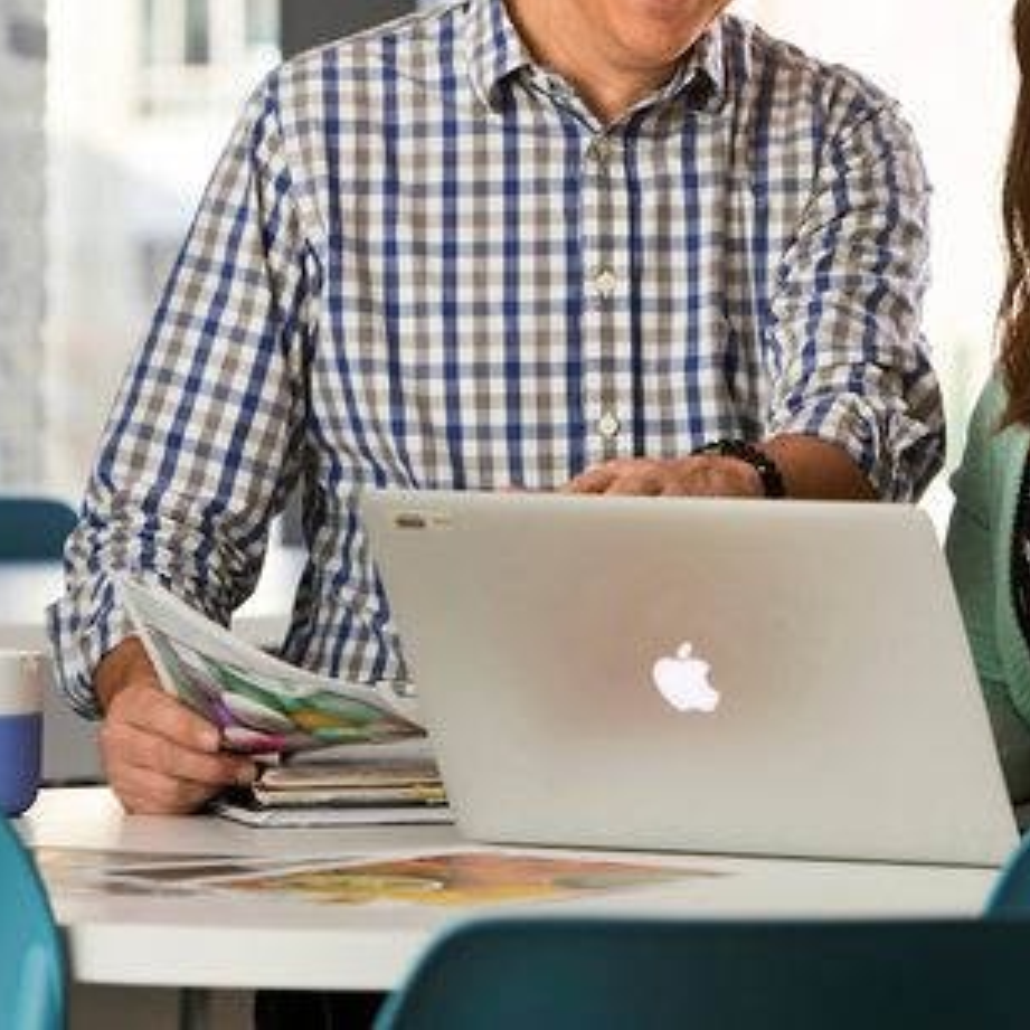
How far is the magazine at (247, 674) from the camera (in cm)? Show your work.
Opposite edges: (115, 593), (426, 736)
Actual size ≈ 23.5 cm
Size in pixels = sqrt((426 - 115)^2 + (736 - 593)^2) = 342 px
Focal length ≈ 3500 px
Distance = focal length * actual size / size in pixels = 3500 * 23.5 / 342 = 240.5 cm
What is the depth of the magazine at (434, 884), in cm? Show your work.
Opposite edges: (217, 881), (704, 878)
Actual size ≈ 29.5 cm
Size in pixels = sqrt((704 - 217)^2 + (881 - 878)^2) = 487 px
Distance = focal length * actual size / size in pixels = 3500 * 29.5 / 487 = 212.0 cm
